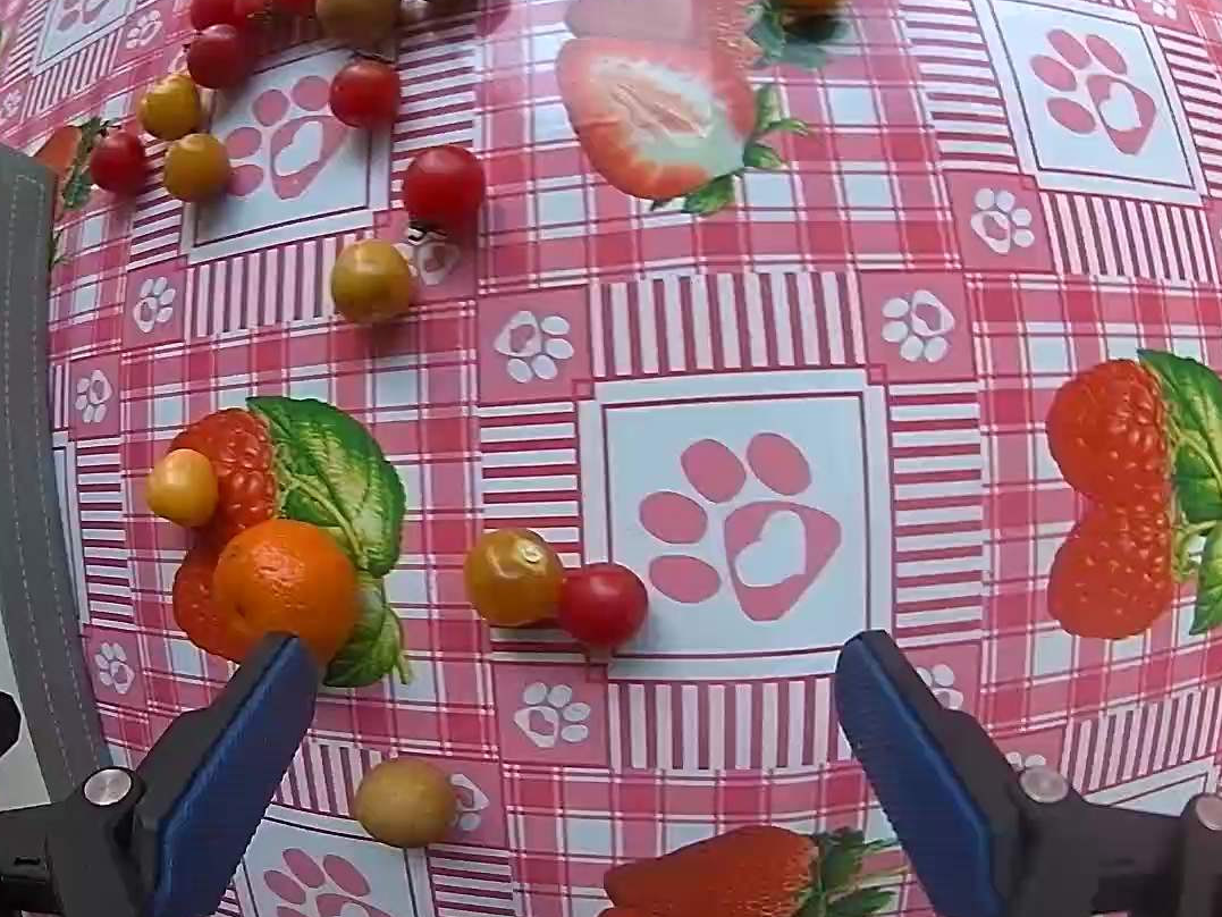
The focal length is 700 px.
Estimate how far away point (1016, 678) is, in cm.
15.2
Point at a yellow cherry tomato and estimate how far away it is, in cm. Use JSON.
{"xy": [511, 569], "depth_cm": 15.7}
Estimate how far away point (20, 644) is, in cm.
17.1
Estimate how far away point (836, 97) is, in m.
0.16
